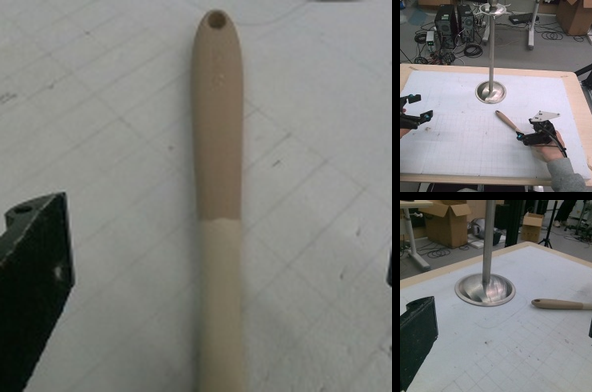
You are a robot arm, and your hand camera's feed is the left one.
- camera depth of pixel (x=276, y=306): 14.9 cm
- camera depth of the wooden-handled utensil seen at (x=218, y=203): 16.1 cm
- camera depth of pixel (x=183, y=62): 21.2 cm
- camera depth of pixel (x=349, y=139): 18.8 cm
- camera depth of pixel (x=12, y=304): 7.1 cm
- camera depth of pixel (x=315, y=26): 22.8 cm
